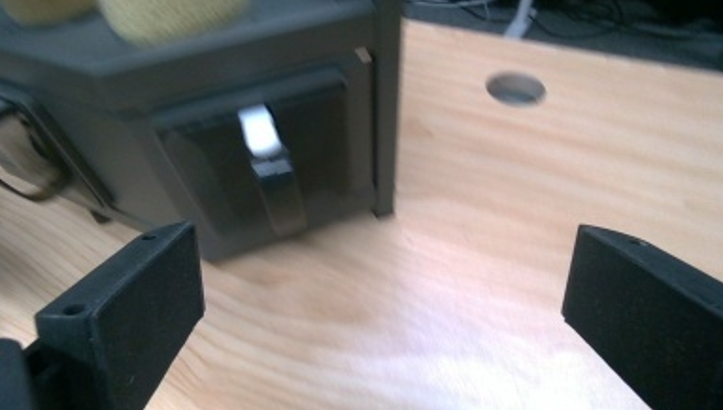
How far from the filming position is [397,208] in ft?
0.876

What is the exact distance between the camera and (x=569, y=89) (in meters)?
0.349

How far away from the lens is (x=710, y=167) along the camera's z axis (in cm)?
28.5

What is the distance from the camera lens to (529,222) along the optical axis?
0.258m

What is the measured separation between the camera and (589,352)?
0.667 ft

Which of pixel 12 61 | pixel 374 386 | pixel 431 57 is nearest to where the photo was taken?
pixel 12 61

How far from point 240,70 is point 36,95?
0.089 m

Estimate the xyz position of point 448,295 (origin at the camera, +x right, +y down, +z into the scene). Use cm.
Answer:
(4.7, 4.9, 22.5)

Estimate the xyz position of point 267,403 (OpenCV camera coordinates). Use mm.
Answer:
(-45, 94, 190)

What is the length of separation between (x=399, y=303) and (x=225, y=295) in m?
0.097

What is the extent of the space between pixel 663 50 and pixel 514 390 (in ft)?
6.615

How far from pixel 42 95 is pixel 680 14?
2.419 m

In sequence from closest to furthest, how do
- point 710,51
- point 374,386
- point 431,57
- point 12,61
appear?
point 12,61, point 374,386, point 431,57, point 710,51

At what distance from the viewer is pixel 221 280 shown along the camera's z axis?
235 mm

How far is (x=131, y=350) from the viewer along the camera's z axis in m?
0.063

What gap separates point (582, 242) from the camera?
8.6 centimetres

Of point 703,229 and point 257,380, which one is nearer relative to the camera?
point 257,380

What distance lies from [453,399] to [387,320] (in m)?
0.049

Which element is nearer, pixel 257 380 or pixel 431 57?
pixel 257 380

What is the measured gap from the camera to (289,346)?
20.8 cm

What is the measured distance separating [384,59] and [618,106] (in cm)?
25.3

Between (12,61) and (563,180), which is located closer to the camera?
(12,61)

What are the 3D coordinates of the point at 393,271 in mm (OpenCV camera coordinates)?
(18, 38, 236)
